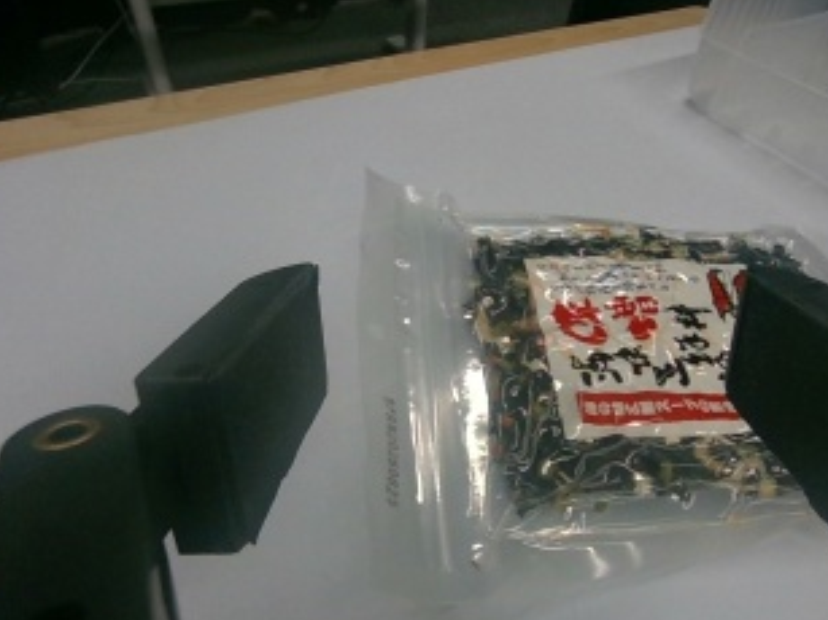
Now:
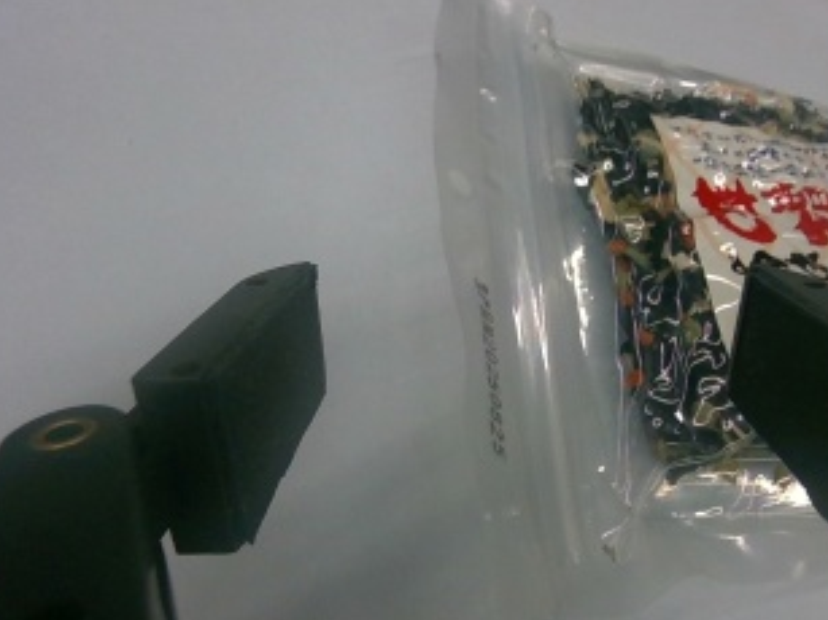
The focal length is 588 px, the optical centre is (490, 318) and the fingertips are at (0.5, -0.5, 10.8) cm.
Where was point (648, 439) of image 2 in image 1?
[504, 488]
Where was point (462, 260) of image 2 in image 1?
[374, 385]
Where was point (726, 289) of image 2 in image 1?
[567, 381]
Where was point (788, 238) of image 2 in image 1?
[619, 338]
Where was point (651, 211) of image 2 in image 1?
[516, 332]
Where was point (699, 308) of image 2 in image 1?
[546, 396]
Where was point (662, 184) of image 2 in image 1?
[526, 310]
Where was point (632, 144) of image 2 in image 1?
[507, 283]
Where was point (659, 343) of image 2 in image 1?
[515, 424]
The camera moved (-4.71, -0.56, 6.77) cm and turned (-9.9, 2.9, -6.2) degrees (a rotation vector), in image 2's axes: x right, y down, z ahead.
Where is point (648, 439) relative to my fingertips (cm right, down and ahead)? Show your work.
Same point in image 1: (504, 488)
Lens distortion: small
Corrected for the turn = (504, 488) rotated by (9.9, -2.9, 6.2) degrees = (462, 381)
Parallax in x = 462 - 648 = -186 px
Pixels from centre = 462 - 490 = -28 px
Depth = (focal length · move right - pixels from centre · move ahead) / parallax = (588 · (-4.71) - (-28) · 6.77) / (-186) = (-2769.48 - (-189.56)) / (-186) = -2579.92 / (-186) = 13.9 cm
Right of the camera = (x - centre x) · depth / focal length = (648 - 490) · 13.9 / 588 = 3.7 cm
Down from the camera = (y - centre y) · depth / focal length = (439 - 318) · 13.9 / 588 = 2.9 cm
Offset = (right, down, depth) - fingertips = (3.7, 2.9, 13.9) - (0.5, -0.5, 10.8) = (3.2, 3.4, 3.1) cm
Would closing now pinch that exact spot? no
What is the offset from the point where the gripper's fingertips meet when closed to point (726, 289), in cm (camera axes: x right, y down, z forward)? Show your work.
Same point in image 1: (567, 381)
Lens distortion: small
Corrected for the turn = (567, 381) rotated by (9.9, -2.9, 6.2) degrees = (535, 285)
Parallax in x = 535 - 726 = -191 px
Pixels from centre = 535 - 490 = 45 px
Depth = (focal length · move right - pixels from centre · move ahead) / parallax = (588 · (-4.71) - 45 · 6.77) / (-191) = (-2769.48 - 304.65) / (-191) = -3074.13 / (-191) = 16.1 cm
Right of the camera = (x - centre x) · depth / focal length = (726 - 490) · 16.1 / 588 = 6.5 cm
Down from the camera = (y - centre y) · depth / focal length = (289 - 318) · 16.1 / 588 = -0.8 cm
Offset = (right, down, depth) - fingertips = (6.5, -0.8, 16.1) - (0.5, -0.5, 10.8) = (6.0, -0.3, 5.3) cm
Would closing now pinch that exact spot? no
